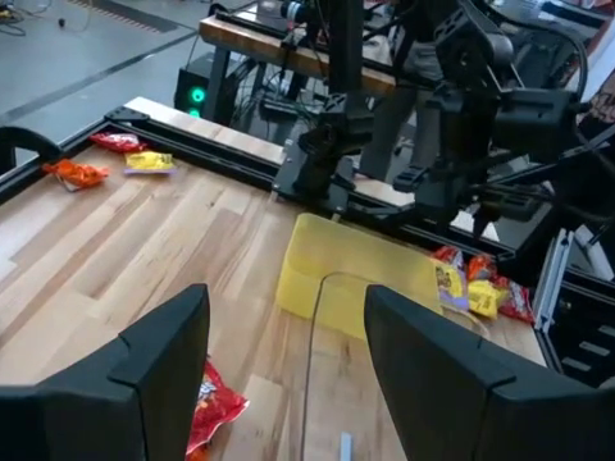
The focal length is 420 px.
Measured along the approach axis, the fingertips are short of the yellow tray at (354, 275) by 0.33 meters.
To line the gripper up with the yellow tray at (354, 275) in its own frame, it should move 0.10 meters to the right and 0.15 meters down.
